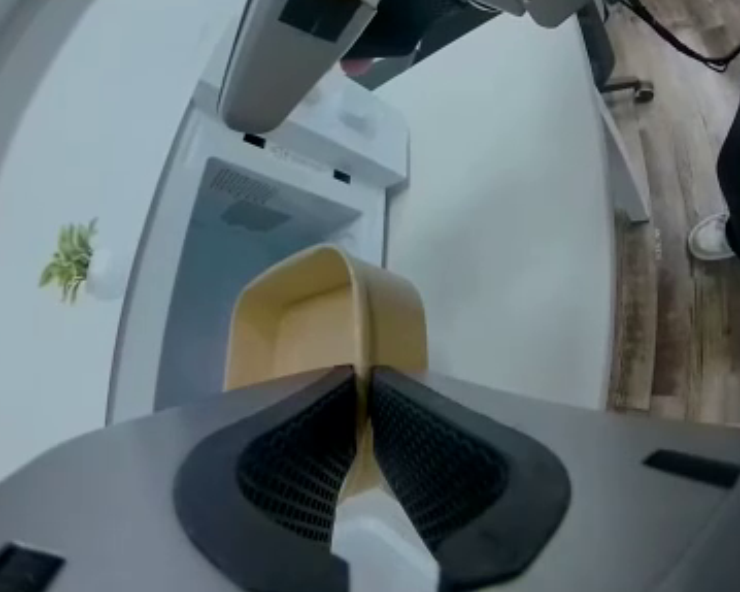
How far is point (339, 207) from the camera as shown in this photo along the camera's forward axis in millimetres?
321

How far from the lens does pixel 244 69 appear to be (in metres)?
0.077

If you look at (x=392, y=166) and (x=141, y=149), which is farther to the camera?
(x=141, y=149)

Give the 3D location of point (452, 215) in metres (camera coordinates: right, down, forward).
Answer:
(0.084, -0.079, 0.301)

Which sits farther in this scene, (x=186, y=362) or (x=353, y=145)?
(x=186, y=362)

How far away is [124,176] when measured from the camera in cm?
45.2

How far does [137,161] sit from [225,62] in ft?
1.370

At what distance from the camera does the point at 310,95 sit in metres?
0.248

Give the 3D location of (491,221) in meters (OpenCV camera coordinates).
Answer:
(0.111, -0.064, 0.266)

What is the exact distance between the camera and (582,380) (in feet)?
0.654

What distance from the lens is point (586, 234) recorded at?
0.665ft

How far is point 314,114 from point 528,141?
0.665 ft

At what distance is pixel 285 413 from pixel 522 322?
0.695 feet

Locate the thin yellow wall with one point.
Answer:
(320, 312)

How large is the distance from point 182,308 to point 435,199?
396mm

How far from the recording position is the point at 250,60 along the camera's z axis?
7.4cm

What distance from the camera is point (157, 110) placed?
0.462 m

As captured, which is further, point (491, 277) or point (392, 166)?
point (392, 166)
